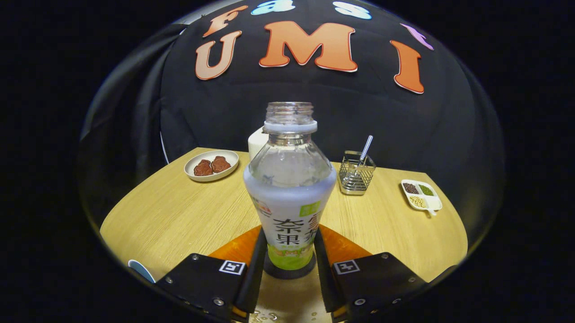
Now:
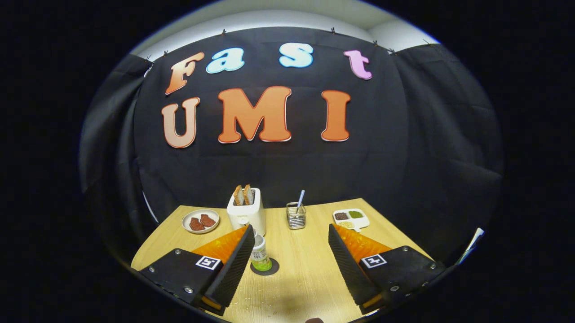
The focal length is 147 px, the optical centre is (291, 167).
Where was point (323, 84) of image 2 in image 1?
[389, 34]
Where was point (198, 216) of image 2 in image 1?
[211, 158]
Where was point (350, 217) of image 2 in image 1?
[421, 193]
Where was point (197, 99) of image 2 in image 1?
[239, 32]
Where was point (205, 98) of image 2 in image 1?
[248, 31]
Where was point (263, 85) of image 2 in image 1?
[320, 22]
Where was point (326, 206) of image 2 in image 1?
[389, 172]
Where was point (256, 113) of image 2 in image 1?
[312, 40]
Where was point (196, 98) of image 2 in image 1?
[237, 31]
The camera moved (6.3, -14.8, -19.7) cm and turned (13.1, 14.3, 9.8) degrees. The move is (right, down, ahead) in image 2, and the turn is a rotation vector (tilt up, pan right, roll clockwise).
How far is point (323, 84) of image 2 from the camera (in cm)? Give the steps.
Same point in image 1: (389, 34)
Lens distortion: too large to triangulate
Depth: about 60.2 cm
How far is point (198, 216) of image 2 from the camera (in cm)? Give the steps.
Same point in image 1: (211, 158)
Lens distortion: too large to triangulate
Depth: about 58.9 cm
